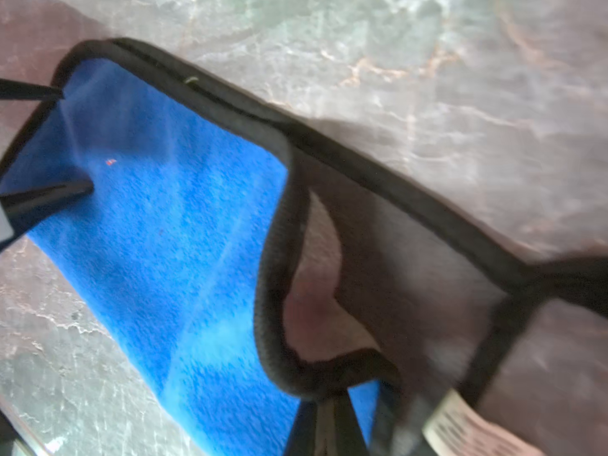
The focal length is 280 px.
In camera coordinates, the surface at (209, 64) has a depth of 15.9 cm.
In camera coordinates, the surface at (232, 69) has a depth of 15.2 cm.
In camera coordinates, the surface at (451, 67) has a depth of 10.6 cm.
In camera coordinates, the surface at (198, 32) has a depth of 16.3 cm.
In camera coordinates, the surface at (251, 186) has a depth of 13.8 cm.
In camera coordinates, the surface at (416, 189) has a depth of 10.9 cm.
